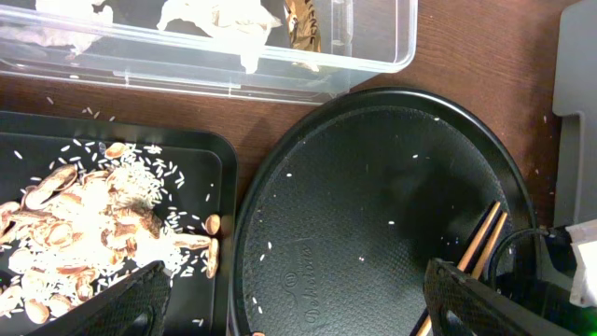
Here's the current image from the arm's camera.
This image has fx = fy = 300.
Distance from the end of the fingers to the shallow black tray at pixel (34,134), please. 26.1 centimetres in a straight line.
